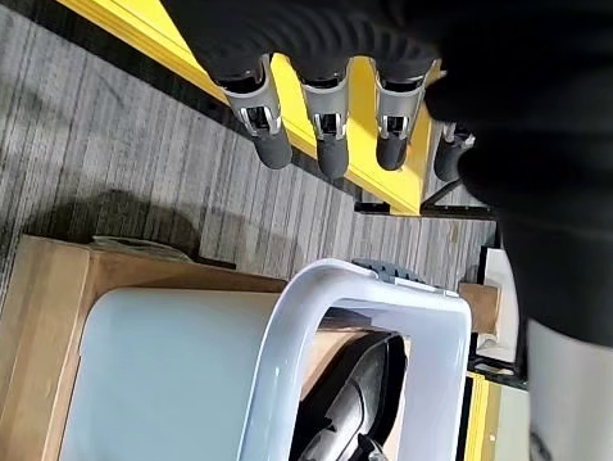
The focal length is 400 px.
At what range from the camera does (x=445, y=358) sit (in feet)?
1.679

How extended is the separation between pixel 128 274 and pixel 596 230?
45.3cm

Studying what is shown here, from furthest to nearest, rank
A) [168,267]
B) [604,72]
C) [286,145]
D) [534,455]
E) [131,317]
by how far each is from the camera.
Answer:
[168,267]
[131,317]
[286,145]
[534,455]
[604,72]

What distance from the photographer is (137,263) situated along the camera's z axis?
1.482 feet

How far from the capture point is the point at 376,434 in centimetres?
41.3

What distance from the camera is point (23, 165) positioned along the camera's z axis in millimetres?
509

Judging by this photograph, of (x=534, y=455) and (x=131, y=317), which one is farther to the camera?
(x=131, y=317)

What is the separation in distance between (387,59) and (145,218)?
0.583 meters

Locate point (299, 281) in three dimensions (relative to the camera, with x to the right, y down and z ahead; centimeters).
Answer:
(-0.4, 3.3, 25.3)

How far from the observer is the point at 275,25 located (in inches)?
3.36

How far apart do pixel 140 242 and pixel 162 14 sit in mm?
287

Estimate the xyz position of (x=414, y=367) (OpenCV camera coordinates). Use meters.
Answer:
(0.149, 0.191, 0.528)

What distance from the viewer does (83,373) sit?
1.311 ft

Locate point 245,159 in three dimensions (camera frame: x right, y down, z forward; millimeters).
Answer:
(-107, -124, 755)

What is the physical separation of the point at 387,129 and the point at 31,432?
0.455m

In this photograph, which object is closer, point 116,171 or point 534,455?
point 534,455

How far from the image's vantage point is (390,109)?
0.153 meters

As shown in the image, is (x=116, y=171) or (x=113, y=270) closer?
(x=113, y=270)

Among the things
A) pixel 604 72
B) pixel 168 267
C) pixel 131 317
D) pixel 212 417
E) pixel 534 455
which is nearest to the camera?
pixel 604 72

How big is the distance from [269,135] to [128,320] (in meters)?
0.281

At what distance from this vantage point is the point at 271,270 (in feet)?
2.679

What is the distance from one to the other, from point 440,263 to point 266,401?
4.445 feet

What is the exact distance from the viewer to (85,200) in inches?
21.96
